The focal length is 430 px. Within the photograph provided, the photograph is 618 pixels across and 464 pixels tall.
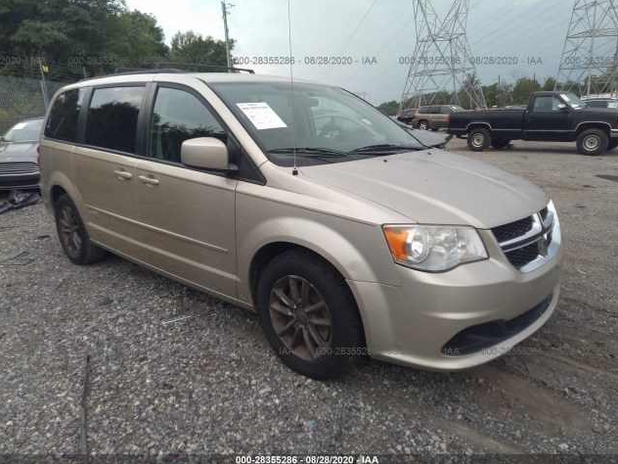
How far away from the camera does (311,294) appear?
243 cm

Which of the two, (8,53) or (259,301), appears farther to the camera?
(8,53)

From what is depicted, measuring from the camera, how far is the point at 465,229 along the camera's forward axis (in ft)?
6.88

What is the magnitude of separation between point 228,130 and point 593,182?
8421 millimetres

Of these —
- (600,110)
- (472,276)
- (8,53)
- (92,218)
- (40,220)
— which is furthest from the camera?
(8,53)

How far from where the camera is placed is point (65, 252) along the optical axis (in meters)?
4.62

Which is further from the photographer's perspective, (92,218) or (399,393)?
(92,218)

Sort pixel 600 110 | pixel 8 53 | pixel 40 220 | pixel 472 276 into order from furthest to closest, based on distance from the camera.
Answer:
pixel 8 53, pixel 600 110, pixel 40 220, pixel 472 276

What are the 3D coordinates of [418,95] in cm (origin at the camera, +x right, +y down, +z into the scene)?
(1143, -1430, 4519)

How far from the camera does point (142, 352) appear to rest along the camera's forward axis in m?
2.87

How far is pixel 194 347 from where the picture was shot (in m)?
2.92

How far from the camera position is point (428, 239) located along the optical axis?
206cm

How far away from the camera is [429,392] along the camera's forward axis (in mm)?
2452

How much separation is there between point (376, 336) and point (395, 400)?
48 centimetres

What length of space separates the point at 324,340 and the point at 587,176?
29.9ft

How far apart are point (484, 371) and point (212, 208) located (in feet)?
6.42

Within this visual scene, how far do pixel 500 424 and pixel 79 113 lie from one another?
164 inches

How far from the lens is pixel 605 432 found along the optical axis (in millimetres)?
2112

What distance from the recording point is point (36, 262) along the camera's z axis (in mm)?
4600

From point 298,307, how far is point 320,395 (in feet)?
1.64

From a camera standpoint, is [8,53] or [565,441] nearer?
[565,441]

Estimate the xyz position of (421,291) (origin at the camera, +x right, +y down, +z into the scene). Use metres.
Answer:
(0.53, 0.28, 2.02)

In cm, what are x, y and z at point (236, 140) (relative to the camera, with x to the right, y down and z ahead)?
(-45, -56, 264)
